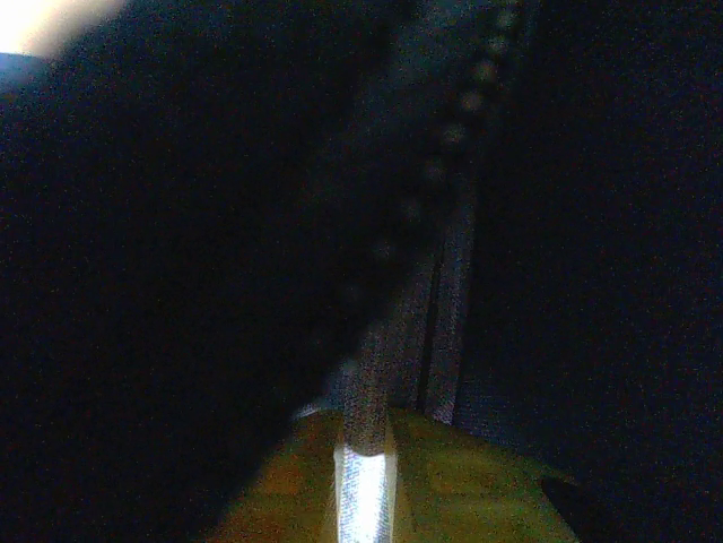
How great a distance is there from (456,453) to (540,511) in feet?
0.055

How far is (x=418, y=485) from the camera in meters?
0.062

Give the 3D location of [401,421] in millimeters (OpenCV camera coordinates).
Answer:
(8, 28, 83)

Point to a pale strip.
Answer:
(369, 434)

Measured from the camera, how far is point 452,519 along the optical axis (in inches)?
2.22

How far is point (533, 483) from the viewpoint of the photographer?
0.062 m

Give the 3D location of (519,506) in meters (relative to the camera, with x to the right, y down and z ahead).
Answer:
(0.021, 0.031, 0.058)

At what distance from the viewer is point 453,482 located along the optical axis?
0.227 feet

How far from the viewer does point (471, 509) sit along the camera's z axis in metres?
0.058

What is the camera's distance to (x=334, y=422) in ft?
0.274

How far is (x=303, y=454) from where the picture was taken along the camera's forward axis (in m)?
0.071

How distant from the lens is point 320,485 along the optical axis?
64mm
